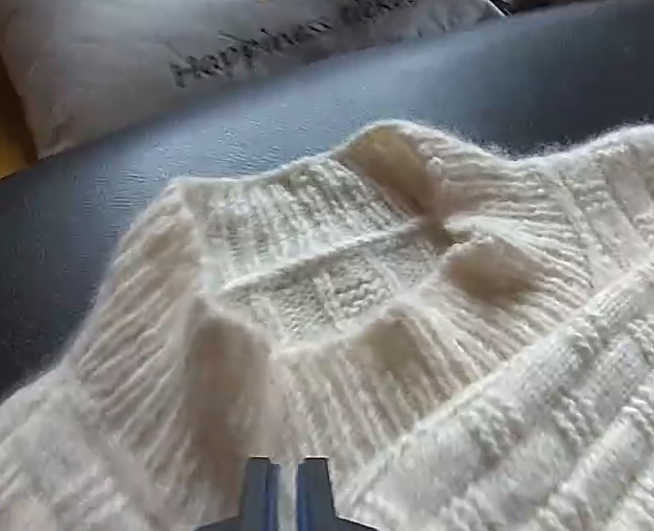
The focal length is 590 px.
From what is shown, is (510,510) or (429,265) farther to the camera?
(429,265)

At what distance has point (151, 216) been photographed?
171 millimetres

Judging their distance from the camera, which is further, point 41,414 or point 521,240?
point 521,240

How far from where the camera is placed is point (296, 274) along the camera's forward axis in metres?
0.169

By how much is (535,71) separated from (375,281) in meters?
0.184

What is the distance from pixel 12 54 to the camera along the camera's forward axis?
0.478 meters

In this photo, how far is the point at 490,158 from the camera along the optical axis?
0.193 meters

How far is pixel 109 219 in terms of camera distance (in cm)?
20.5

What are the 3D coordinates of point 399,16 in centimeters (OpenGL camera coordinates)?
(7.6, 25.3, -55.7)

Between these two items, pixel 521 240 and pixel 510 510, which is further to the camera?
pixel 521 240

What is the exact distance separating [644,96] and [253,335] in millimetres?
265

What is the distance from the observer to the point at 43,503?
0.403 ft

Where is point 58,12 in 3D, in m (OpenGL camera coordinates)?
(-0.241, 0.238, -0.465)

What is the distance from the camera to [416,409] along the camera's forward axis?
143mm

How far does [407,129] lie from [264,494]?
134 mm

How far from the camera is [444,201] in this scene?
18.6 centimetres

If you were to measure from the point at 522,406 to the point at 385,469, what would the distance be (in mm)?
38
